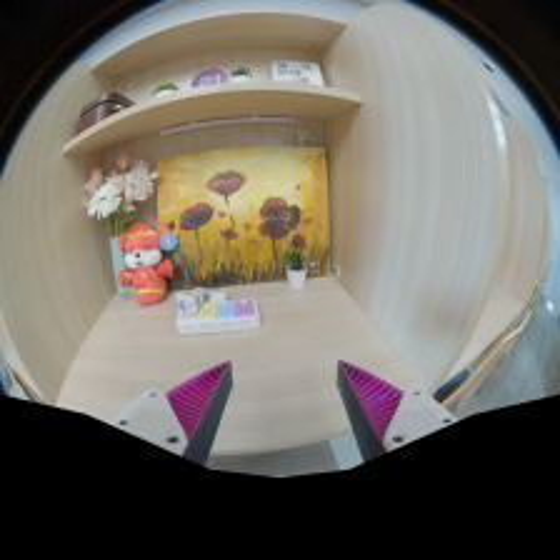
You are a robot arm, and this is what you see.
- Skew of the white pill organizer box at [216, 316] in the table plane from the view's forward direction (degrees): 81°
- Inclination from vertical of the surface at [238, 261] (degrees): 11°
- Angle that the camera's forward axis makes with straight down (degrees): 62°
